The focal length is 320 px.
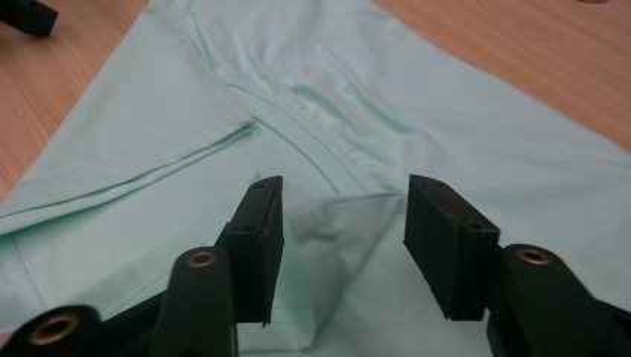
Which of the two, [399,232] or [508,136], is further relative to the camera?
[508,136]

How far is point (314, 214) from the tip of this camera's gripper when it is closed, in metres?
0.040

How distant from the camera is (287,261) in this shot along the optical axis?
0.430 ft

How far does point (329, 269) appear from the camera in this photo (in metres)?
0.130

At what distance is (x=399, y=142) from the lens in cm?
18.4

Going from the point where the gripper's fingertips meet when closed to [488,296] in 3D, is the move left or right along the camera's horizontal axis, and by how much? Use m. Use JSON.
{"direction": "right", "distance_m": 0.031}

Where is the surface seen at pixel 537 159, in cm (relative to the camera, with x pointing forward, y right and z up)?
(18.6, 12.9, 1.1)

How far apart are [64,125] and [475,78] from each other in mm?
252

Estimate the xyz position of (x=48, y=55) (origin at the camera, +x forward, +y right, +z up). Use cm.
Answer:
(20.1, -16.7, 7.7)

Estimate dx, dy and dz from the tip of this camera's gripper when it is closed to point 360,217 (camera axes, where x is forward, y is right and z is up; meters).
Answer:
(0.038, 0.013, -0.012)

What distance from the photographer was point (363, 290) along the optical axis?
136mm

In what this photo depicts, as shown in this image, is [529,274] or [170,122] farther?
[170,122]

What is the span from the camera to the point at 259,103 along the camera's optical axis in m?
0.191

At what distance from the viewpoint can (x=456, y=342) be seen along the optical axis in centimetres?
12.9

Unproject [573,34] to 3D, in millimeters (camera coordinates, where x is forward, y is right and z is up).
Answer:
(252, 203, 113)

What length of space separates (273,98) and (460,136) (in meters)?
0.113

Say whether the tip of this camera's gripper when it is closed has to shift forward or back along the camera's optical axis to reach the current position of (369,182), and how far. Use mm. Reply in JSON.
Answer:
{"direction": "forward", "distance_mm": 57}

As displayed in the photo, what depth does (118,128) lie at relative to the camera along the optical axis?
17.6cm

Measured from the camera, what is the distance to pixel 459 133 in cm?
19.1

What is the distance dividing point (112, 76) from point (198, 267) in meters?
0.183

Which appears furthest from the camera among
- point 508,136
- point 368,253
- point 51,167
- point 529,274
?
point 508,136

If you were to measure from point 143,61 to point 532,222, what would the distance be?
0.243 m

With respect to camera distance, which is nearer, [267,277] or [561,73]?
[267,277]

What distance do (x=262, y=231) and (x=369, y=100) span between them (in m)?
0.145

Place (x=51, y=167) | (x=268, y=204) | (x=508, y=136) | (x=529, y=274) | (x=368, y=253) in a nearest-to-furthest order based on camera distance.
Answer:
(x=529, y=274), (x=268, y=204), (x=368, y=253), (x=51, y=167), (x=508, y=136)

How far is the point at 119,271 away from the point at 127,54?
142 millimetres

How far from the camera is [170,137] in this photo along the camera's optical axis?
176 mm
